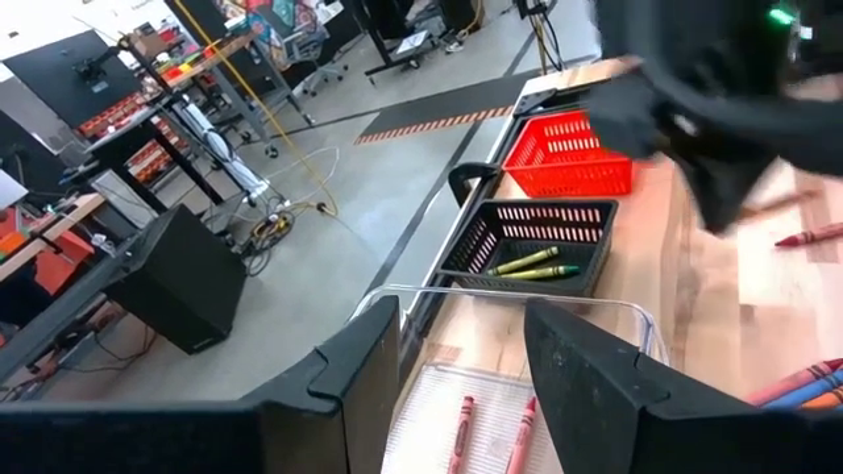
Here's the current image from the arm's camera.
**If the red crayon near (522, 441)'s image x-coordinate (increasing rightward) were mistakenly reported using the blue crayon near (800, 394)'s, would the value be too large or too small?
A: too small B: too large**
B

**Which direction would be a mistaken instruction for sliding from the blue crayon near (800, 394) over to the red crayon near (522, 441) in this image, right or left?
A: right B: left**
A

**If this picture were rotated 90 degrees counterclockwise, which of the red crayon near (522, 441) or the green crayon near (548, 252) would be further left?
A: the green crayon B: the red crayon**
A

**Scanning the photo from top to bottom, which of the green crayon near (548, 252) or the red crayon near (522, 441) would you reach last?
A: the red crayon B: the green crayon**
A

